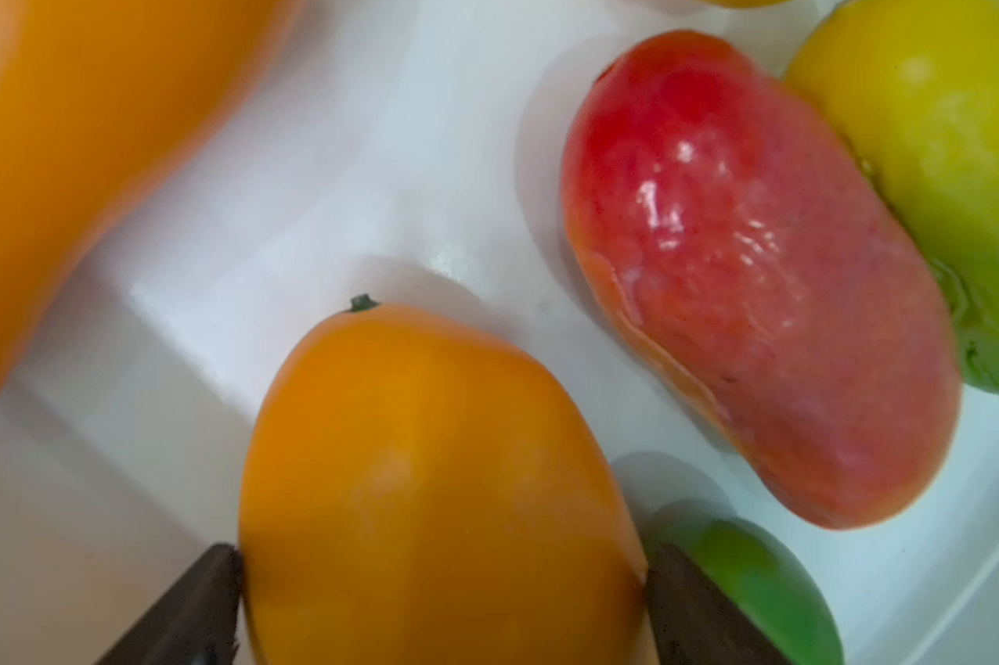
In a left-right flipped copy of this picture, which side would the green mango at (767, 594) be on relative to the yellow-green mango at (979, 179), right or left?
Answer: Right
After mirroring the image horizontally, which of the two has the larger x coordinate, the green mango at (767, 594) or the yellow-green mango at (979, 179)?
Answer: The green mango
